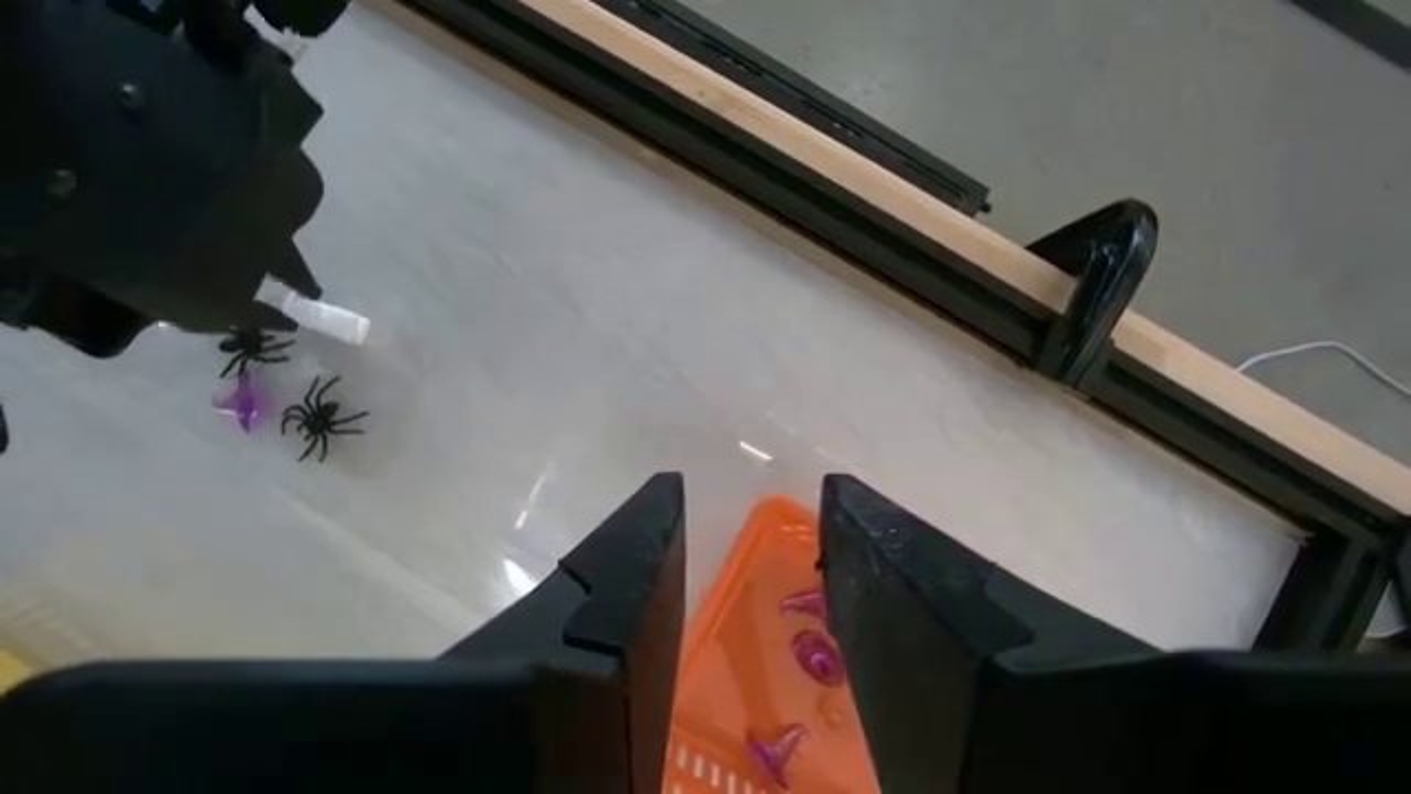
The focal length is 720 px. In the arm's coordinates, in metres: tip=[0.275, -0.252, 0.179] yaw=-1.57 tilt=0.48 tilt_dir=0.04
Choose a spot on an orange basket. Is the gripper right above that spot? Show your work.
Orange basket: pixel (746, 691)
Where the gripper would land: (738, 491)
Offset right in the picture ≈ 0.003 m
Offset up in the picture ≈ -0.078 m
Picture right, in the arm's axes = (cos(yaw), sin(yaw)) = (cos(-1.57), sin(-1.57)) = (0.001, -1.000)
Picture up, in the arm's axes = (-sin(yaw), cos(yaw)) = (1.000, 0.001)
Move = offset right × picture right + offset up × picture up = 0.003 × (0.001, -1.000) + (-0.078) × (1.000, 0.001) = (-0.078, -0.003) m
Goal = tip + move = (0.275, -0.252) + (-0.078, -0.003) = (0.197, -0.255) m
Distance to move = √((-0.078)² + (-0.003)²) = 0.078 m
Lined up (within 0.02 m)? 0.078 ≥ 0.02, so no
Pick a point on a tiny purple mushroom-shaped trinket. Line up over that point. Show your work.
Tiny purple mushroom-shaped trinket: pixel (816, 651)
Where the gripper would land: (738, 491)
Offset right in the picture ≈ 0.030 m
Offset up in the picture ≈ -0.063 m
Picture right, in the arm's axes = (cos(yaw), sin(yaw)) = (cos(-1.57), sin(-1.57)) = (0.001, -1.000)
Picture up, in the arm's axes = (-sin(yaw), cos(yaw)) = (1.000, 0.001)
Move = offset right × picture right + offset up × picture up = 0.030 × (0.001, -1.000) + (-0.063) × (1.000, 0.001) = (-0.063, -0.030) m
Goal = tip + move = (0.275, -0.252) + (-0.063, -0.030) = (0.212, -0.282) m
Distance to move = √((-0.063)² + (-0.030)²) = 0.070 m
Lined up before moving (within 0.02 m)? 0.070 ≥ 0.02, so no
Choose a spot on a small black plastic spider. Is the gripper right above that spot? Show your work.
Small black plastic spider: pixel (316, 420)
Where the gripper would land: (738, 491)
Offset right in the picture ≈ -0.168 m
Offset up in the picture ≈ 0.027 m
Picture right, in the arm's axes = (cos(yaw), sin(yaw)) = (cos(-1.57), sin(-1.57)) = (0.001, -1.000)
Picture up, in the arm's axes = (-sin(yaw), cos(yaw)) = (1.000, 0.001)
Move = offset right × picture right + offset up × picture up = -0.168 × (0.001, -1.000) + 0.027 × (1.000, 0.001) = (0.027, 0.168) m
Goal = tip + move = (0.275, -0.252) + (0.027, 0.168) = (0.302, -0.084) m
Distance to move = √(0.027² + 0.168²) = 0.170 m
Lined up (within 0.02 m)? 0.170 ≥ 0.02, so no
